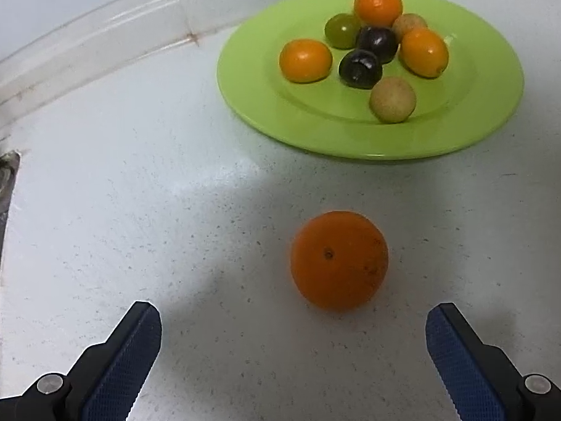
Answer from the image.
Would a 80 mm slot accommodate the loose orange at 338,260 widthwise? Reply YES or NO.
YES
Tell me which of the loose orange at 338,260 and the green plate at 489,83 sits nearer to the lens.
loose orange
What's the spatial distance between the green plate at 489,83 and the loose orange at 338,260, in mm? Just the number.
170
